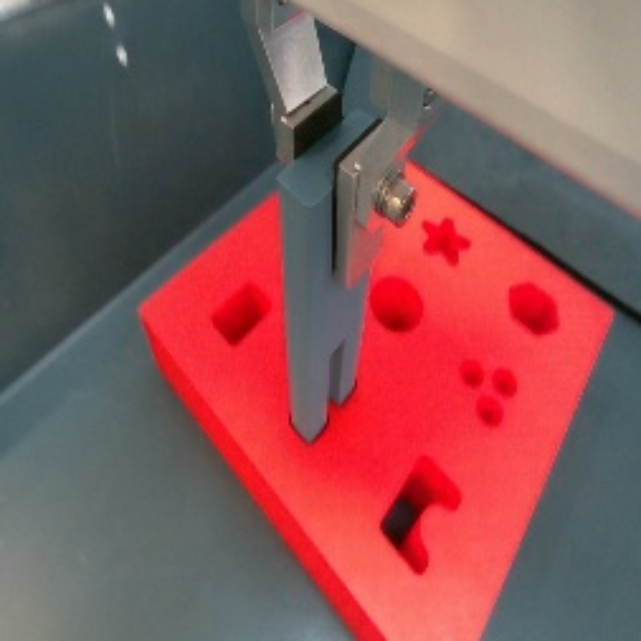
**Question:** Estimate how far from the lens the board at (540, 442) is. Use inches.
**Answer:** 8.7

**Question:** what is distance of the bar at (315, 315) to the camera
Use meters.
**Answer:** 0.150

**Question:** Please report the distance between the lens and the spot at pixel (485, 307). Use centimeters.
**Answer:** 26.5

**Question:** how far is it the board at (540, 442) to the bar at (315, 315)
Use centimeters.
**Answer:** 15.4

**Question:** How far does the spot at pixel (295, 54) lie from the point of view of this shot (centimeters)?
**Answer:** 11.8

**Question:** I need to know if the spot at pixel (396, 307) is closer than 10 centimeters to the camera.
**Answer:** no

